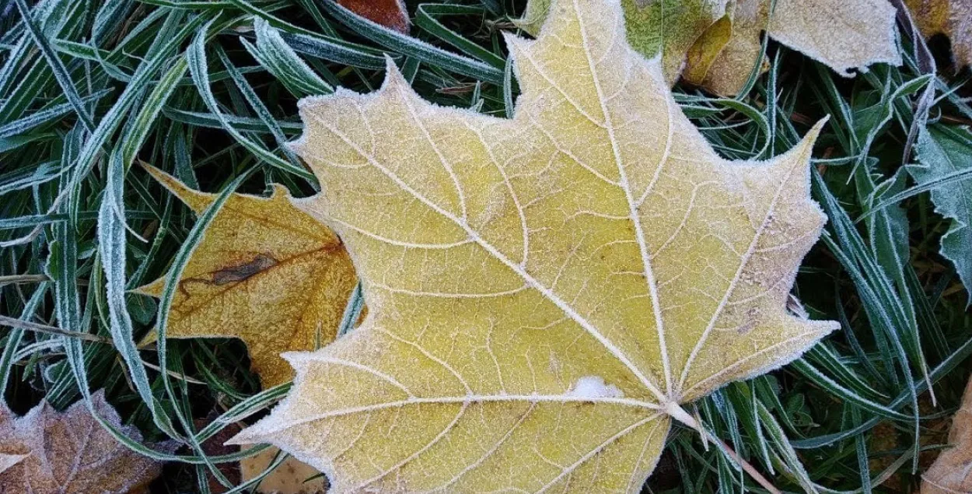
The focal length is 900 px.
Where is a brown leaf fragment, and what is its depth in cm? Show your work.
Pixel: (259, 279)
Edges: (146, 168), (337, 334)
Size in pixels = √((337 - 146)² + (334 - 168)²) = 253 px
Physical size ≈ 6.4 cm
Distance from the camera = focal length · physical size / size in pixels = 900 · 6.4 / 253 = 22.8 cm
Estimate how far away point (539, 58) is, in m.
0.186
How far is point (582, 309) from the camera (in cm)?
19.2
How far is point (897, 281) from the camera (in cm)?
23.8
